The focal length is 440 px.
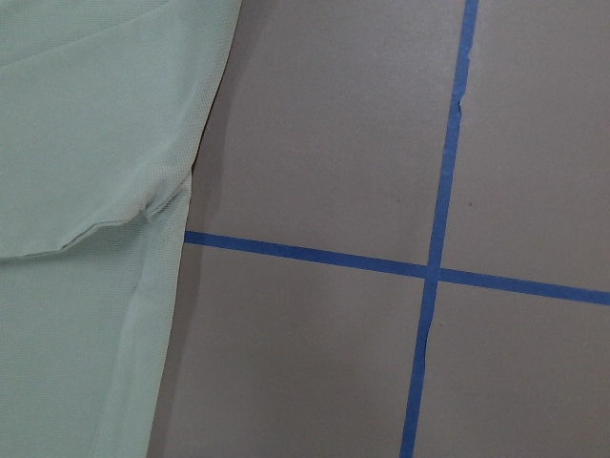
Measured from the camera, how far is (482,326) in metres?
0.337

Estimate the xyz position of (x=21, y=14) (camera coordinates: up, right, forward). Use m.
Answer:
(0.180, -0.241, 0.371)

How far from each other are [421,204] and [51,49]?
1.086 feet

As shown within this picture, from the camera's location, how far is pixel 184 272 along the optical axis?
354 mm

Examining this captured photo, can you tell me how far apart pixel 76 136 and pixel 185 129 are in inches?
3.65

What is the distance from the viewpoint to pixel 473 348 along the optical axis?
337mm

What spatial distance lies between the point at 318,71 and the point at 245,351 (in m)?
0.231

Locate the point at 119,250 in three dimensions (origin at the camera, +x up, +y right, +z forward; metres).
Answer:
(-0.018, -0.149, 0.352)

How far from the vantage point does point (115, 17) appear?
36.7 cm

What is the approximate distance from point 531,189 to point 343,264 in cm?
15.6

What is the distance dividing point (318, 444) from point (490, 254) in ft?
0.648

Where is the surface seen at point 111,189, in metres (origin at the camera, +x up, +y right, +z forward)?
(0.031, -0.157, 0.355)

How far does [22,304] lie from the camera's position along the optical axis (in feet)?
1.168

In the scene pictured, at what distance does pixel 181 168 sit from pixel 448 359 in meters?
0.254

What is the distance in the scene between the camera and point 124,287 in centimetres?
35.0

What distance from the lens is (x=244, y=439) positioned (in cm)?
34.4

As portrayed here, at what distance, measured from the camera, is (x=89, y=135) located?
1.183ft

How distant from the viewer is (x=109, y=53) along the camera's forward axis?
14.34 inches
